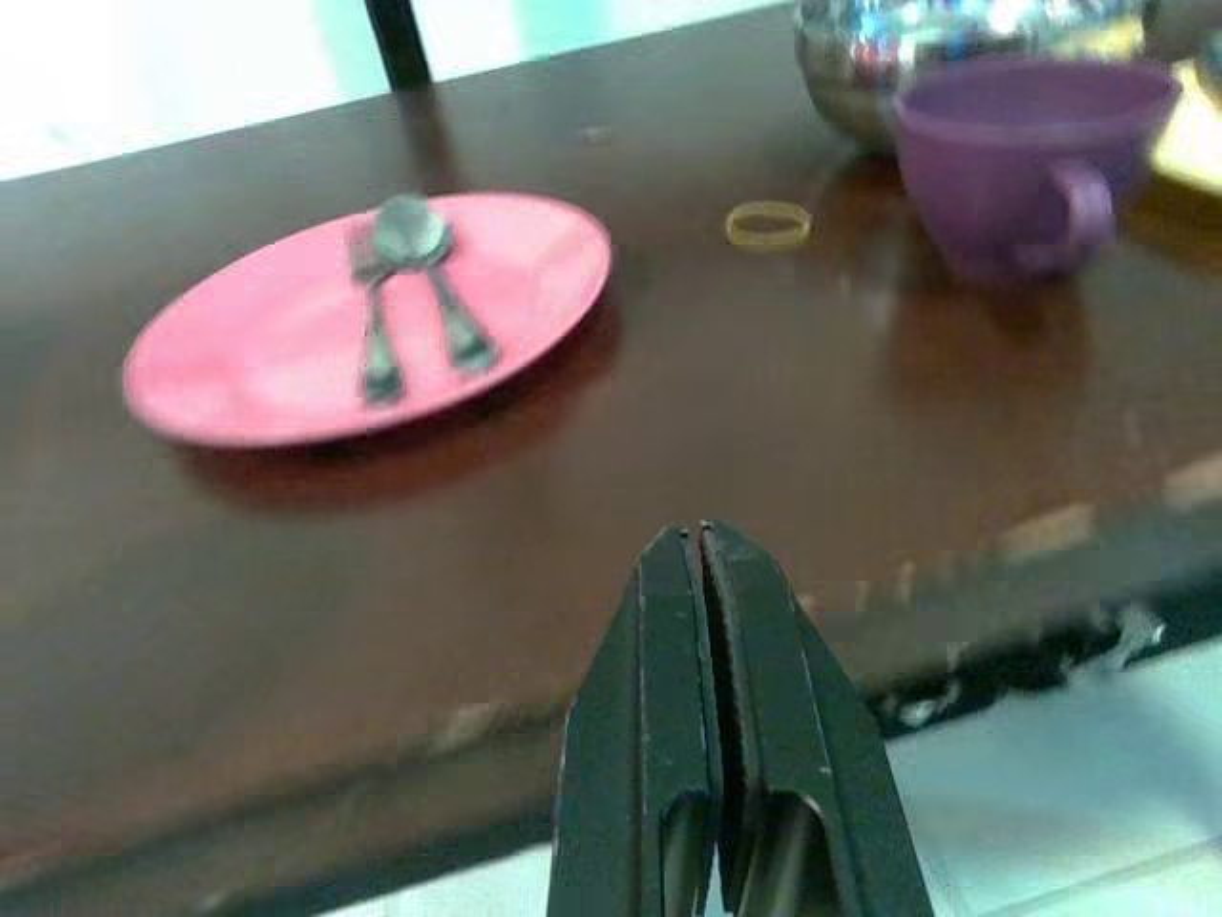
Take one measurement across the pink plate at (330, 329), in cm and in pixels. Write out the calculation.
True size ≈ 22.4 cm
Edges: (124, 374), (608, 270)
Size in pixels = √((608 − 124)² + (374 − 270)²) = 495 px
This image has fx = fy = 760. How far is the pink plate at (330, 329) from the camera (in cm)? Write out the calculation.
Distance from the camera = focal length × true size ÷ size in pixels = 760 × 22.4 ÷ 495 = 34.4 cm
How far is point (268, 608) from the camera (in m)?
0.250
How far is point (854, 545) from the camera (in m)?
0.235
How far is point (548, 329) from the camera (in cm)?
34.2
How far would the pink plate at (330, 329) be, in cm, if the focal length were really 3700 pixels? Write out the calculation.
Distance from the camera = focal length × true size ÷ size in pixels = 3700 × 22.4 ÷ 495 = 167.4 cm
